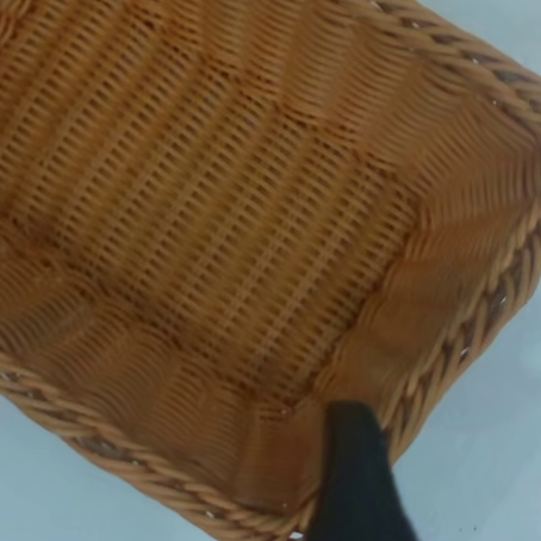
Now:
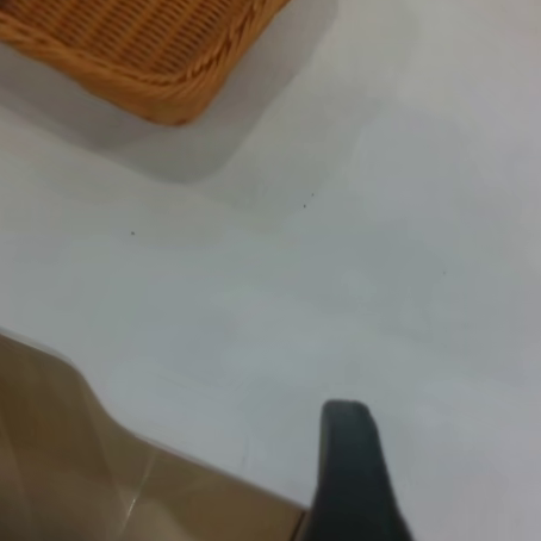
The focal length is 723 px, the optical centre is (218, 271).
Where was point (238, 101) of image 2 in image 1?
hidden
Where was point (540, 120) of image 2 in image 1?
out of view
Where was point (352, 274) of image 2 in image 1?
out of view
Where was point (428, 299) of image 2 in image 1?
out of view
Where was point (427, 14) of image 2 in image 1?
out of view
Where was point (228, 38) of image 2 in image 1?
hidden
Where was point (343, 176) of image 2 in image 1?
[522, 501]
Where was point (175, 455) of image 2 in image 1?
out of view
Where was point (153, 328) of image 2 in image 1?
out of view
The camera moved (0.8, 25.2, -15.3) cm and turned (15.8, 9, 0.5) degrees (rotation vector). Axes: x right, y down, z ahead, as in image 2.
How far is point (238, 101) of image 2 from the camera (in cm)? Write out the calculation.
In image 1: hidden, so can't triangulate
Estimated depth: about 47.8 cm
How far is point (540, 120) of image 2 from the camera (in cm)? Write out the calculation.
In image 1: out of view, so can't triangulate
Estimated depth: about 47.8 cm
